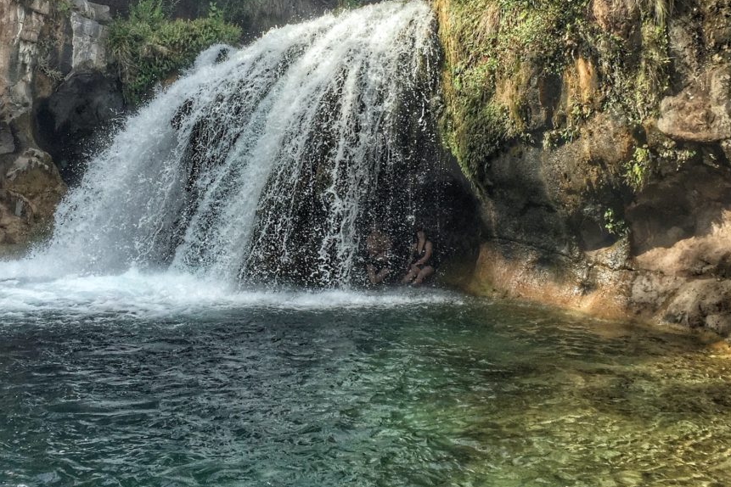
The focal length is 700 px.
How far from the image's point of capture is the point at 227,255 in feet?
34.1

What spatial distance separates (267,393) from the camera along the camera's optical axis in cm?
554

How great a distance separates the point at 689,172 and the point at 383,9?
5483 millimetres

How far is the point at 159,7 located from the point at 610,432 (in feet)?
45.5

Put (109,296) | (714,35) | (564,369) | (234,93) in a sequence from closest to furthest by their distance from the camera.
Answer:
(564,369) → (714,35) → (109,296) → (234,93)

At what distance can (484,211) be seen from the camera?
32.8 ft

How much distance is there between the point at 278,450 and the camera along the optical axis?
4.49 m

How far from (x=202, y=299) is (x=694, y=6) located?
258 inches

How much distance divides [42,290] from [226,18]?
34.1 feet

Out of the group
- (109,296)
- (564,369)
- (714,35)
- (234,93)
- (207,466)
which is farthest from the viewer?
(234,93)

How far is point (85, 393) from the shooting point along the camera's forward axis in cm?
543

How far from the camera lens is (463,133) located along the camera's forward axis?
374 inches

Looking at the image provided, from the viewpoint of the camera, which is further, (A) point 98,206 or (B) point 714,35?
(A) point 98,206

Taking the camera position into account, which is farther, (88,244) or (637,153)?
(88,244)

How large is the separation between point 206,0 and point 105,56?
5216 mm

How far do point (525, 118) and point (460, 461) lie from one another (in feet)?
17.8

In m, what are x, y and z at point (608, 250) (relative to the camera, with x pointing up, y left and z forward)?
(-0.09, -2.97, 8.73)

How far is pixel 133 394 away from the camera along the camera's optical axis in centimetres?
542

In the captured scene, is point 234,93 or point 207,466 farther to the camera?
point 234,93

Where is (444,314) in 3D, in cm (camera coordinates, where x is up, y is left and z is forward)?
(-85, -94, 842)

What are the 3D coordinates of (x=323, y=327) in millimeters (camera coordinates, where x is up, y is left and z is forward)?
(-927, 462, 7742)

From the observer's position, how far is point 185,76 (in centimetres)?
1400

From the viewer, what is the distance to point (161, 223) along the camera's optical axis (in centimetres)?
1187
